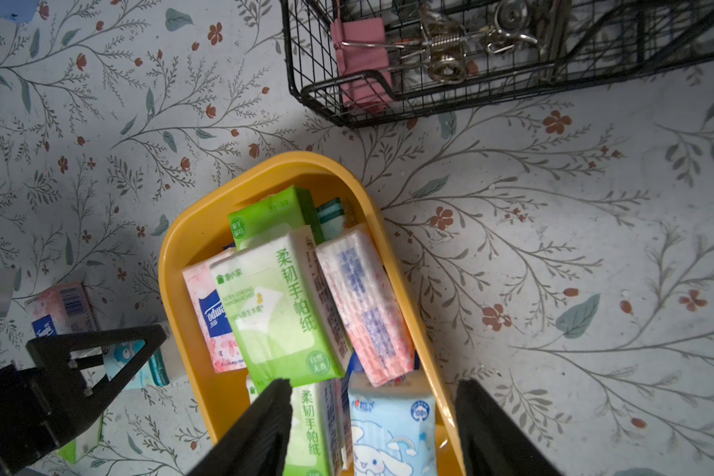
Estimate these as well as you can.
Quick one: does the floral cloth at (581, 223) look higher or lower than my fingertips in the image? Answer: higher
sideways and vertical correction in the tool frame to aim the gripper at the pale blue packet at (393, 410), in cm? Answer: right 0.9 centimetres and down 6.7 centimetres
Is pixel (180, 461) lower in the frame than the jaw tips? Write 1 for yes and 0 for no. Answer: 1
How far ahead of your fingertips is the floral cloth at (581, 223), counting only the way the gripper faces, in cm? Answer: 10.4 centimetres
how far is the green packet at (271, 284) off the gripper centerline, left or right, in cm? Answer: left 5.8 centimetres
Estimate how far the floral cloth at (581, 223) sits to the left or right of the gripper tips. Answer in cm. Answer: right 13.4 centimetres
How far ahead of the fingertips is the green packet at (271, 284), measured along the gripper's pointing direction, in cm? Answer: 5.8 centimetres
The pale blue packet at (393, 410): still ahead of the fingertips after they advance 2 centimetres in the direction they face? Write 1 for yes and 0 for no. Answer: 1
